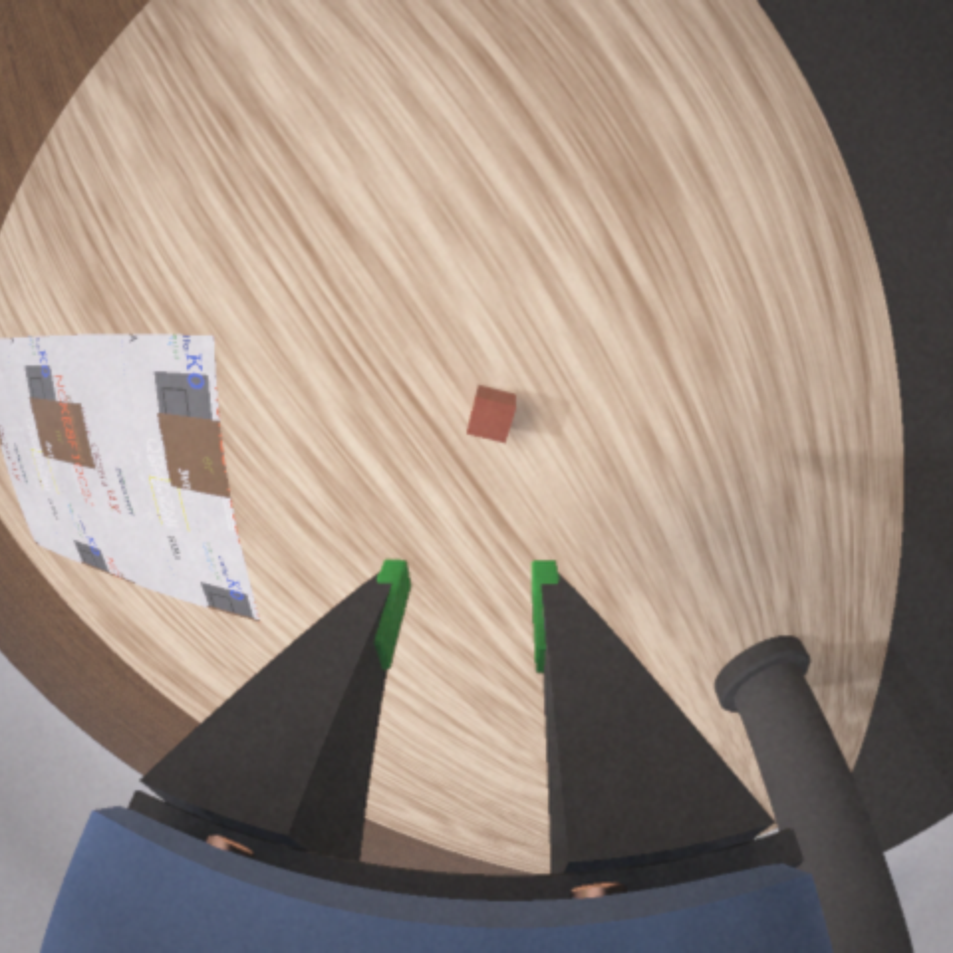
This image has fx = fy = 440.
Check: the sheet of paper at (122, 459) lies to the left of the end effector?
yes

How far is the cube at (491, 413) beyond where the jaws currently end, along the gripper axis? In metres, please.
~0.104 metres

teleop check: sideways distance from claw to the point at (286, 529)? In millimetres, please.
125 millimetres left

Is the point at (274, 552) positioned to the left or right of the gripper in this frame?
left

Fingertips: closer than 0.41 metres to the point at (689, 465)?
yes

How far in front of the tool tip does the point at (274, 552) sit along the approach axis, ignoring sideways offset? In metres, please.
~0.122 metres

